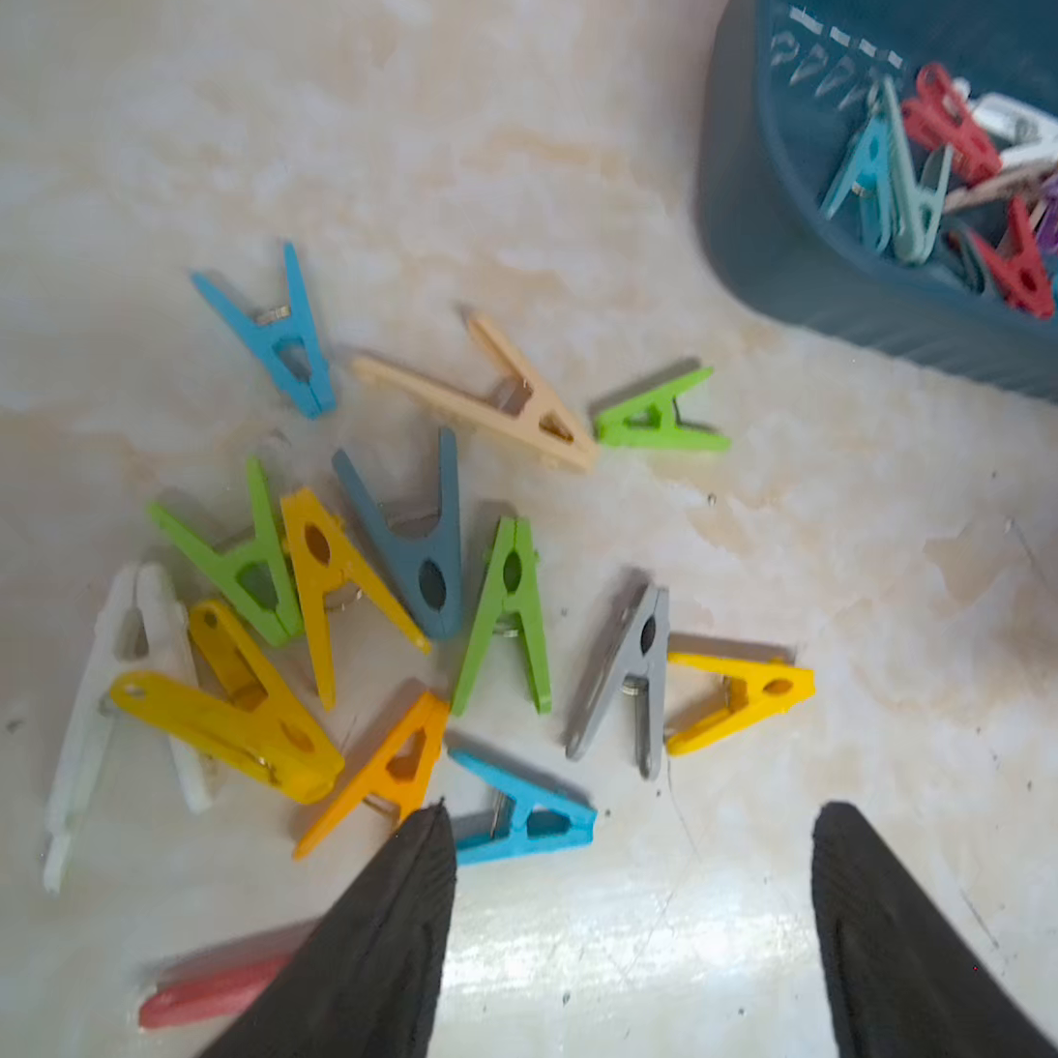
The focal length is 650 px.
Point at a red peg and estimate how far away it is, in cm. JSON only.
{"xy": [935, 116], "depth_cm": 28.9}
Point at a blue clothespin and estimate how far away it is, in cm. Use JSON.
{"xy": [278, 334], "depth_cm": 18.8}
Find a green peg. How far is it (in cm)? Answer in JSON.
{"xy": [510, 592], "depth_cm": 19.9}
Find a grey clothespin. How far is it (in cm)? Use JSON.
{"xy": [638, 661], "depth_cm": 21.0}
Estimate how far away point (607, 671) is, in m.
0.207
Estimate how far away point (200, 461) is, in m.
0.185
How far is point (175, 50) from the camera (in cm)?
20.2
